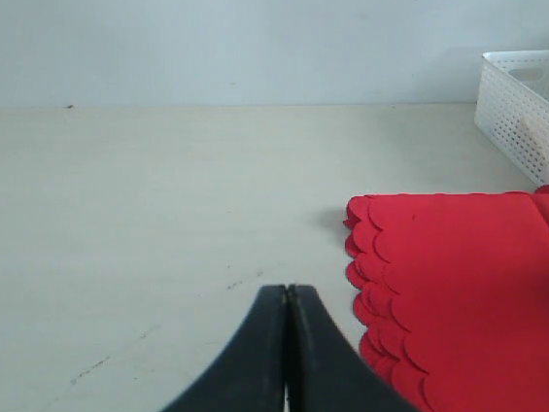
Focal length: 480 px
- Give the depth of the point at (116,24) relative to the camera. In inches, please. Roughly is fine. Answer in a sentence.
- From where the picture was taken, the point at (116,24) is about 24 inches away.
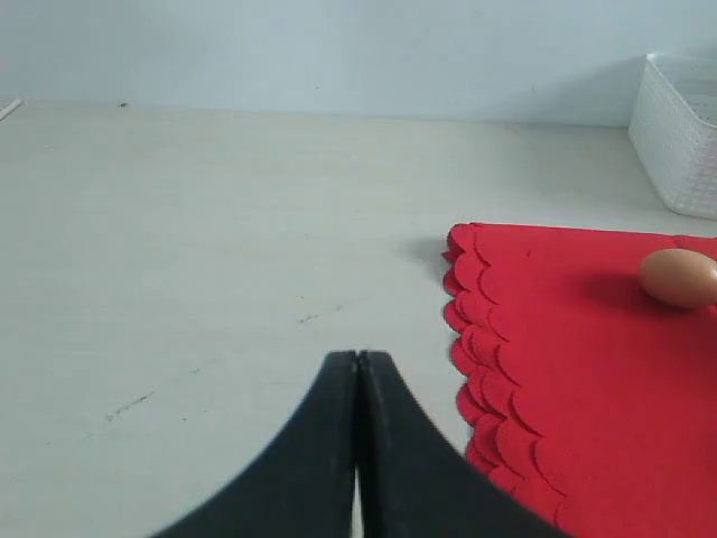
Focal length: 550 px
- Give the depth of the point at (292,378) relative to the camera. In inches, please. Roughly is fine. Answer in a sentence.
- From where the picture was taken, the point at (292,378) is about 13 inches away.
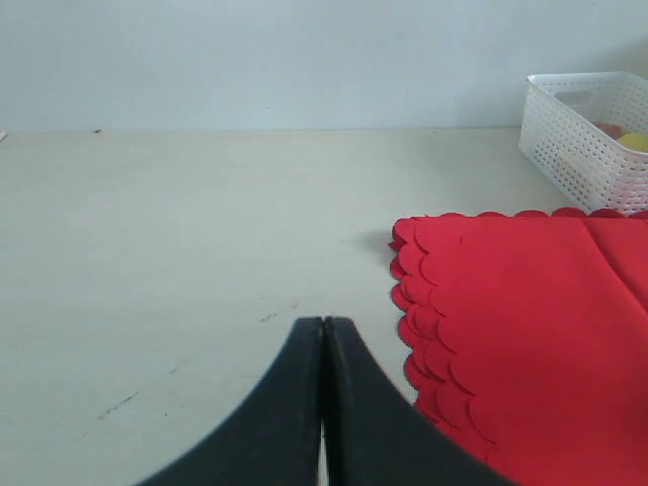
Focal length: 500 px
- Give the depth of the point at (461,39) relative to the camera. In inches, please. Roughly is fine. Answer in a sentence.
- From where the picture was taken, the point at (461,39) is about 25 inches away.
